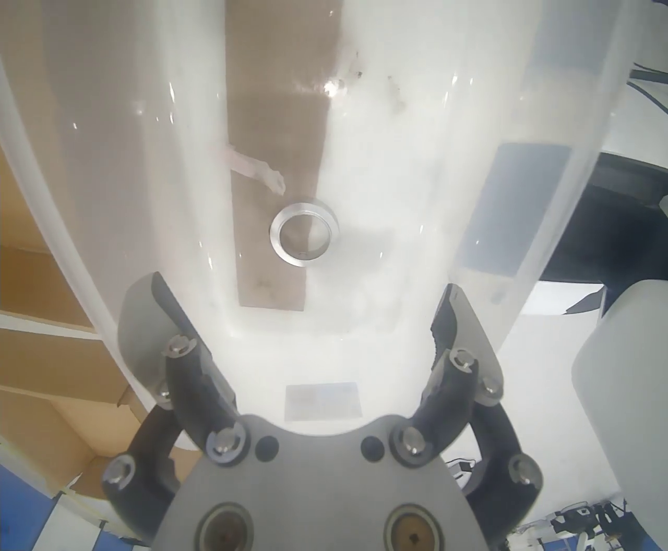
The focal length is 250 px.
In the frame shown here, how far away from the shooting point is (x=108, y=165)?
15.8 centimetres

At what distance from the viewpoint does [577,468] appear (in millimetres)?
1993

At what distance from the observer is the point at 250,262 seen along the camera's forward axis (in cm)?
20.6

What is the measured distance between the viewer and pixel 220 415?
68mm

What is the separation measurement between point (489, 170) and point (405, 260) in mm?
85

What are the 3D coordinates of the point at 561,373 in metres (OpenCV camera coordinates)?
(1.290, 0.537, 1.266)

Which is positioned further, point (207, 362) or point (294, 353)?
point (294, 353)

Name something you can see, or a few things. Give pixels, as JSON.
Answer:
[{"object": "metal ring", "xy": [303, 238]}, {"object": "clear tray", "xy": [396, 218]}]

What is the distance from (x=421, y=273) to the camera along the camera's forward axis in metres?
0.21

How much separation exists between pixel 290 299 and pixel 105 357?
198 millimetres

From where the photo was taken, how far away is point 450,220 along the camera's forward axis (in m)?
0.18

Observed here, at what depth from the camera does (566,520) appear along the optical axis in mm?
2385

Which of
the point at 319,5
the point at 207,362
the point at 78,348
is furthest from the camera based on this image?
the point at 78,348

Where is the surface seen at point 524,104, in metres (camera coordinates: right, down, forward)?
(0.124, -0.105, 0.143)

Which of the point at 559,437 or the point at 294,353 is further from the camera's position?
the point at 559,437

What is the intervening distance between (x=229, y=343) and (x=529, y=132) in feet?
0.98

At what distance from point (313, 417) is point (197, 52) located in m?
0.25

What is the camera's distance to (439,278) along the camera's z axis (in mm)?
213
